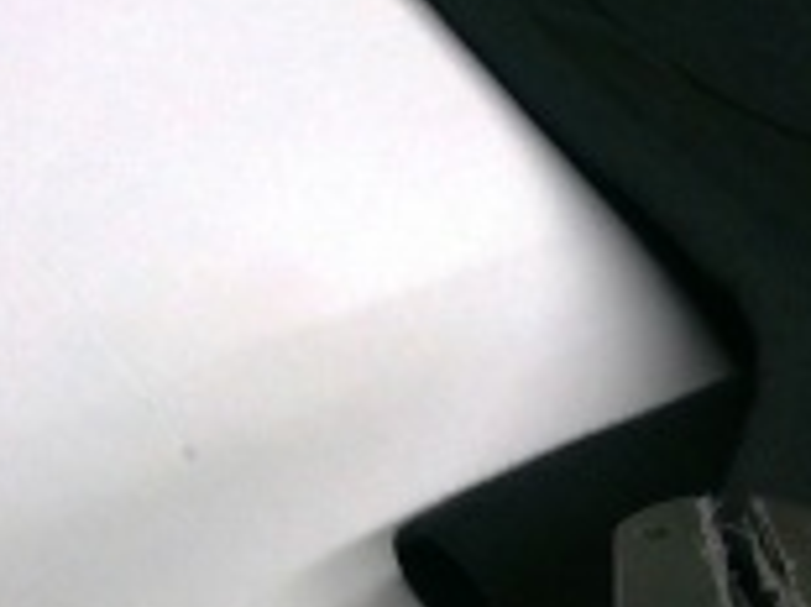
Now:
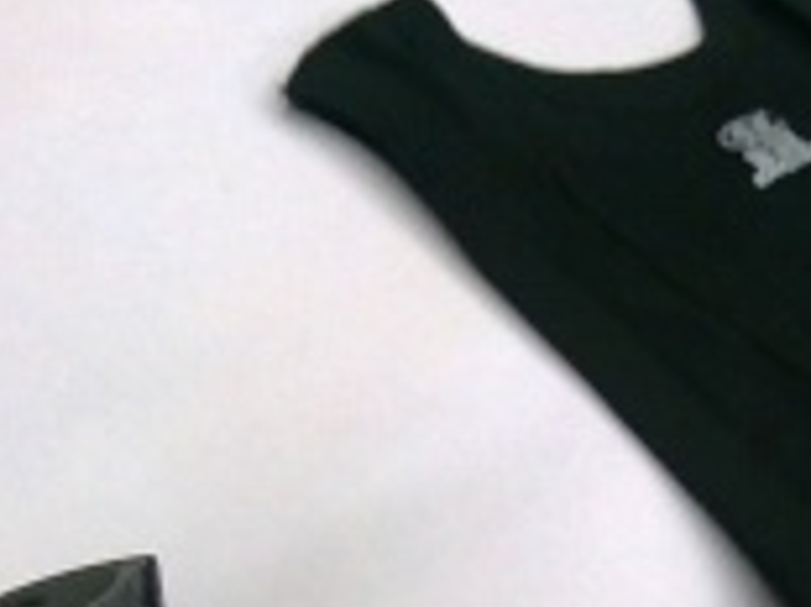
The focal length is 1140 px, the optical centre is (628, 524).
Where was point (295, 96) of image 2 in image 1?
out of view
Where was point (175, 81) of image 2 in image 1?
out of view
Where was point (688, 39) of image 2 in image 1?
out of view
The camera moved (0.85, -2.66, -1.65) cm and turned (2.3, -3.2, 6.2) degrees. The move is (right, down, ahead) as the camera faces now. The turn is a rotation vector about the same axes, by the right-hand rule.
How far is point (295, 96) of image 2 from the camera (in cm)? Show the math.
In image 1: out of view, so can't triangulate
Estimated depth ~ 27.1 cm
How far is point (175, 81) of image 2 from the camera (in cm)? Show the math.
In image 1: out of view, so can't triangulate
Estimated depth ~ 27.0 cm
